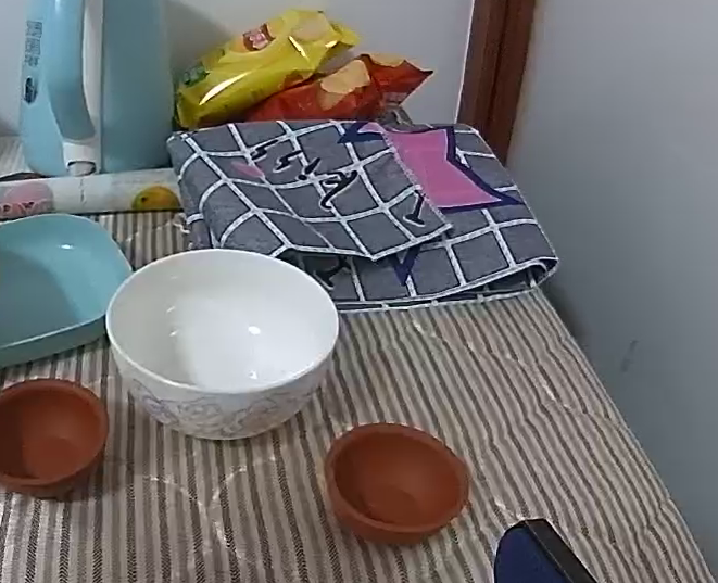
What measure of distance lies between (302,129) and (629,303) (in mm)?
336

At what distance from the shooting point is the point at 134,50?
0.513 m

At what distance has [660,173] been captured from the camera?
0.538 metres

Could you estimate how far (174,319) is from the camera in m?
0.380

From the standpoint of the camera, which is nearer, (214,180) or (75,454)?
(75,454)

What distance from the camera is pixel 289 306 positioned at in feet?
1.274

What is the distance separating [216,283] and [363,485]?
0.493ft

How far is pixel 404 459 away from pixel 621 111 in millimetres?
415

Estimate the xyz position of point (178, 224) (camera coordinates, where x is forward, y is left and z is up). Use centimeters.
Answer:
(52.3, 14.3, 5.5)

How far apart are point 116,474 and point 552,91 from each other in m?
0.581

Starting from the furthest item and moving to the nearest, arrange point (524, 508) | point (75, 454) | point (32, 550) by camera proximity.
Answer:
point (524, 508) > point (75, 454) > point (32, 550)

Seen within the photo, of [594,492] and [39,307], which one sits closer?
[594,492]

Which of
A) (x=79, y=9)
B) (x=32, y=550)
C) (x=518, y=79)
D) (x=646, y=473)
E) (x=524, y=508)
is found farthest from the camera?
(x=518, y=79)

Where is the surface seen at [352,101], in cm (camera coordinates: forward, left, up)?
(53.4, 0.1, 15.5)

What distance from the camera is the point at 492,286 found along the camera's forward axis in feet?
1.642

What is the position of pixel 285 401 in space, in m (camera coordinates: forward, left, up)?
(0.321, 0.035, -0.053)

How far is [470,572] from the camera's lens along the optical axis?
30.9 centimetres

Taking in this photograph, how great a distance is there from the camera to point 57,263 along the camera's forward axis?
0.444m

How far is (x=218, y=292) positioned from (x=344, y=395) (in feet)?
0.320

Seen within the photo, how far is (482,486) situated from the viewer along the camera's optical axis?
357mm

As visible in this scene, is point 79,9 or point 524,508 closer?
point 524,508

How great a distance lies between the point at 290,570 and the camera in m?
0.295

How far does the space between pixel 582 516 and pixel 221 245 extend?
282 millimetres
